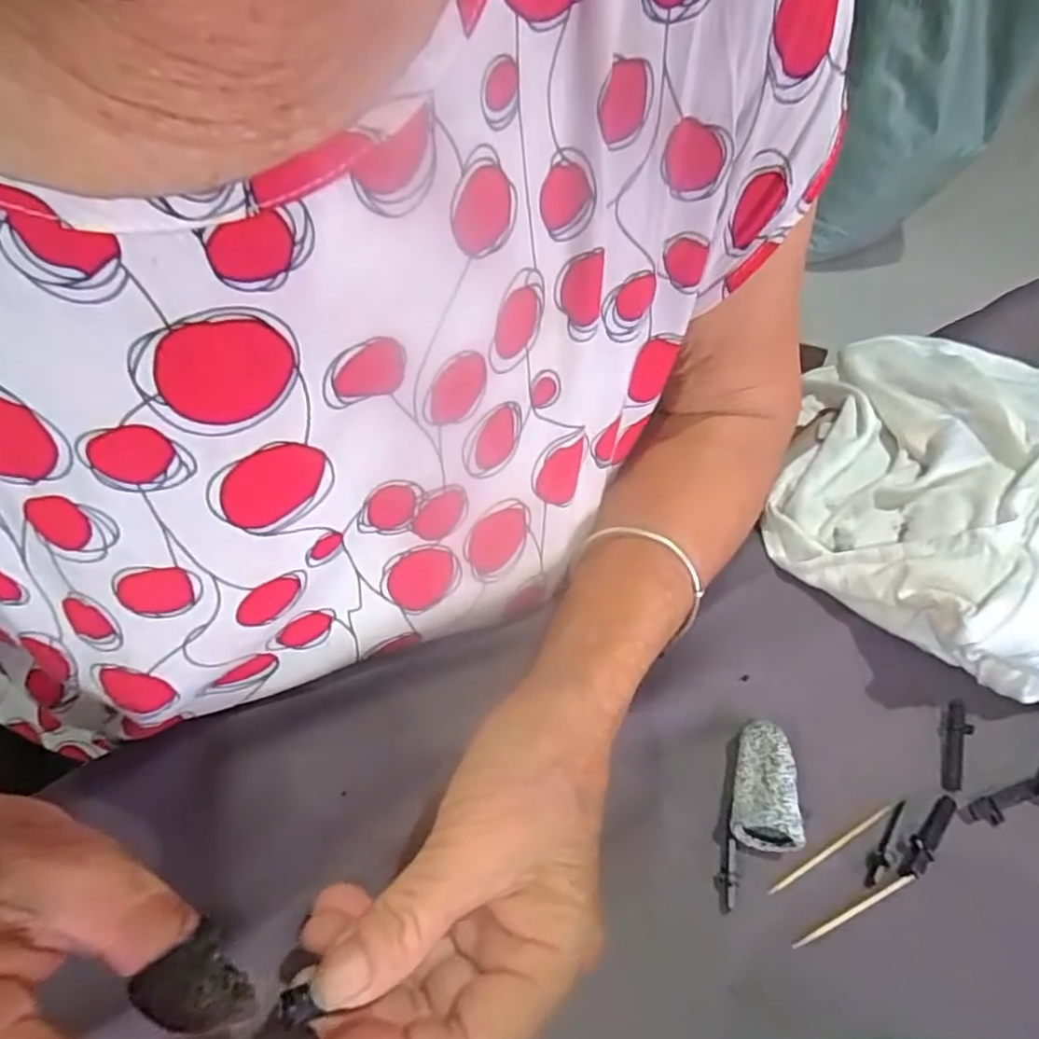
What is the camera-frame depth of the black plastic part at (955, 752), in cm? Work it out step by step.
Edge pixels: (961, 701), (946, 792)
Physical span across the line of sight ≈ 3.8 cm
Span in the image = √((961 - 946)² + (792 - 701)²) = 92 px
Focal length ≈ 680 px
Distance from the camera = focal length · physical span / span in the image = 680 · 3.8 / 92 = 28.1 cm
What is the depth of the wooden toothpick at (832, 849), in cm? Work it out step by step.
Edge pixels: (768, 895), (894, 804)
Physical span across the line of sight ≈ 5.9 cm
Span in the image = √((894 - 768)² + (895 - 804)²) = 155 px
Distance from the camera = focal length · physical span / span in the image = 680 · 5.9 / 155 = 25.9 cm
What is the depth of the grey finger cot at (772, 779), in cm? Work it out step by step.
Edge pixels: (754, 720), (770, 853)
Physical span across the line of sight ≈ 5.2 cm
Span in the image = √((770 - 754)² + (853 - 720)²) = 134 px
Distance from the camera = focal length · physical span / span in the image = 680 · 5.2 / 134 = 26.4 cm
